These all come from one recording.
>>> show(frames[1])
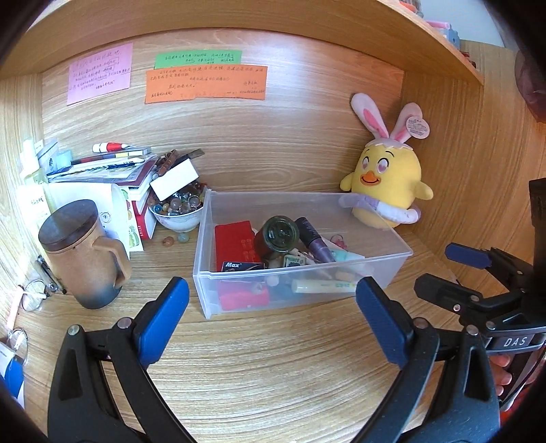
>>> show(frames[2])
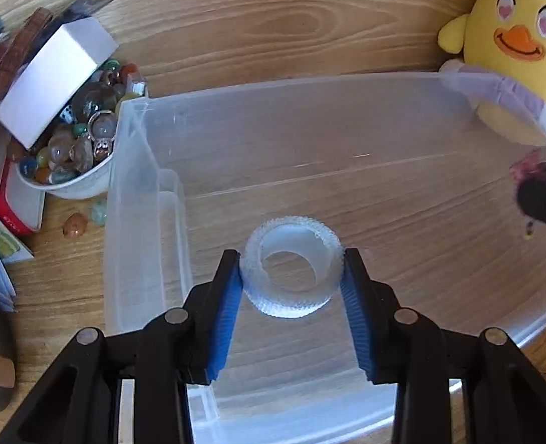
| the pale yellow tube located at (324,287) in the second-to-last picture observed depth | 221 millimetres |
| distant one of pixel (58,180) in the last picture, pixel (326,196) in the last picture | Pixel (326,196) in the last picture |
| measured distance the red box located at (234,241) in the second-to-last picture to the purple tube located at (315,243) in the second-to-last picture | 109 millimetres |
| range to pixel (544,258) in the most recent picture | 174 millimetres |
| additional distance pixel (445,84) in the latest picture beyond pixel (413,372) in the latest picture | 105 millimetres |
